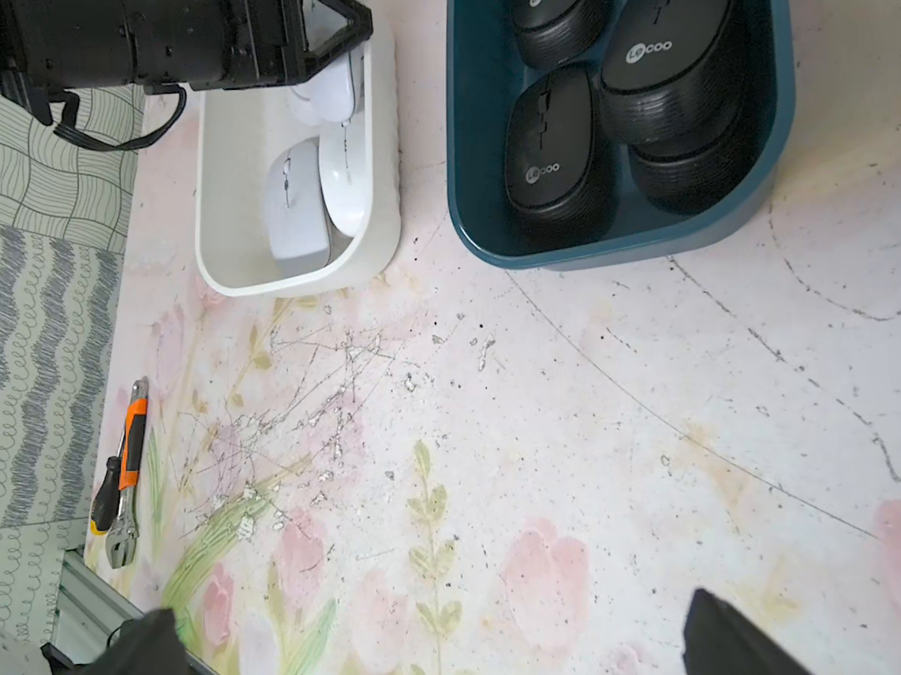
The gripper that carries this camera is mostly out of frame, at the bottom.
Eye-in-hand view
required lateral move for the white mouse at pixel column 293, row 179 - Left
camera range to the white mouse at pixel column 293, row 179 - 463 mm
